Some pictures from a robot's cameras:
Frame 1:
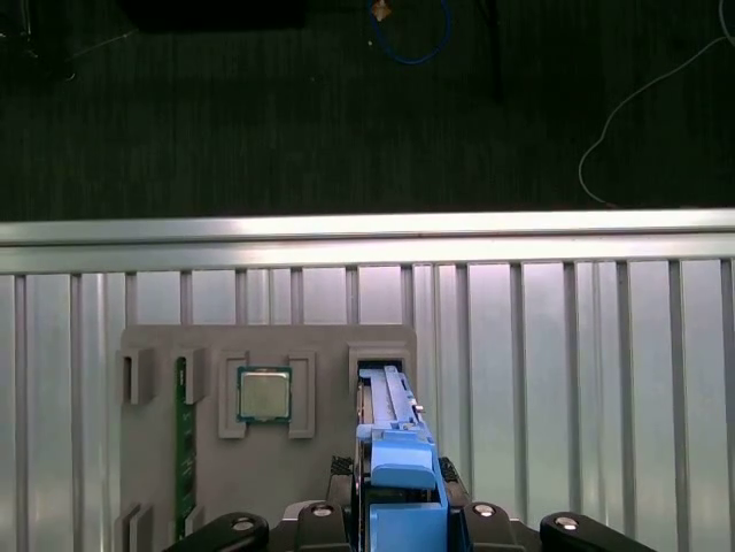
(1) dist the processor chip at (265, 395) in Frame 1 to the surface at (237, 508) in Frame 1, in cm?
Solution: Approx. 8.6 centimeters.
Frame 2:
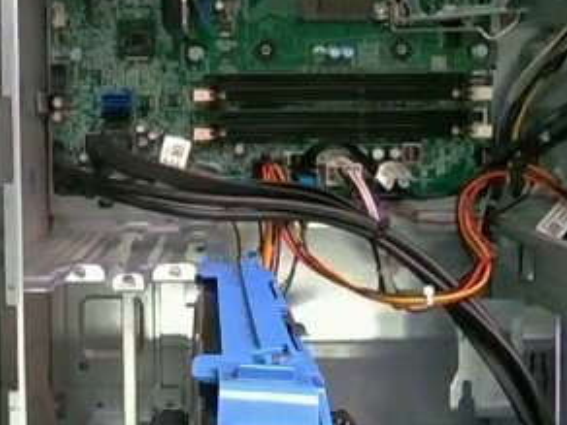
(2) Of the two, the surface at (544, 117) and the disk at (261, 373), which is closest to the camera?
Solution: The disk at (261, 373).
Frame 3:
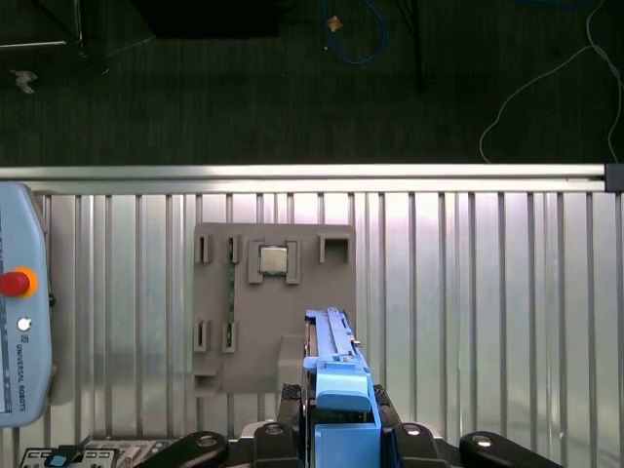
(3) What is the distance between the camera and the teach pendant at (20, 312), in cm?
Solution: Approx. 45.4 centimeters.
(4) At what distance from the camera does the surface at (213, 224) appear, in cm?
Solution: Approx. 49.3 centimeters.
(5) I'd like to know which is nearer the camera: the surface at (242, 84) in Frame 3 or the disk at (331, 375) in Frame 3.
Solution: The disk at (331, 375) in Frame 3.
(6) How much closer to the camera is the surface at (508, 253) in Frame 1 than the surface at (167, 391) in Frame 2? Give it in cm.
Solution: 11.4 centimeters.
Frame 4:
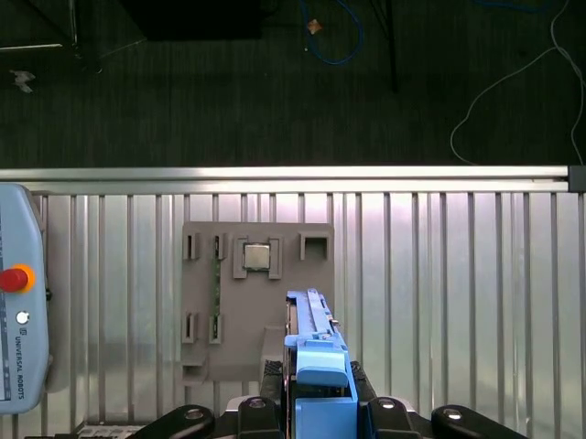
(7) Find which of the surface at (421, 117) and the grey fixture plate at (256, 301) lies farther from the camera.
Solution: The surface at (421, 117).
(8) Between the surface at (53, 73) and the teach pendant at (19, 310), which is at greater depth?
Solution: The surface at (53, 73).
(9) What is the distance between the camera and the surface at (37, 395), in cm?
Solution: Approx. 45.6 centimeters.
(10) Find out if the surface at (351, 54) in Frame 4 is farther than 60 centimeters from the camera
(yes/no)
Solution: Yes.
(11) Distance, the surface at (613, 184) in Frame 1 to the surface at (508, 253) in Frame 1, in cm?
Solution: Approx. 100.7 centimeters.
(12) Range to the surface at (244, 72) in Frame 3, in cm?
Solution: Approx. 132.0 centimeters.
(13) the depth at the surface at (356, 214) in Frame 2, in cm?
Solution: Approx. 37.2 centimeters.
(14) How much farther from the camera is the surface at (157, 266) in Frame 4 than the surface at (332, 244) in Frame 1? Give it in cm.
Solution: 17.1 centimeters.
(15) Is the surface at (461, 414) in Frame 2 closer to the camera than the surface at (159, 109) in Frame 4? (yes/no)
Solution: Yes.
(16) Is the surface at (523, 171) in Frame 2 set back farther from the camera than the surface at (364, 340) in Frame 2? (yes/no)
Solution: No.
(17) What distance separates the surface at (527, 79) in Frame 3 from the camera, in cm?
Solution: Approx. 134.4 centimeters.
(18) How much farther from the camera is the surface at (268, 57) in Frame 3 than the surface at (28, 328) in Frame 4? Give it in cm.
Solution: 86.8 centimeters.
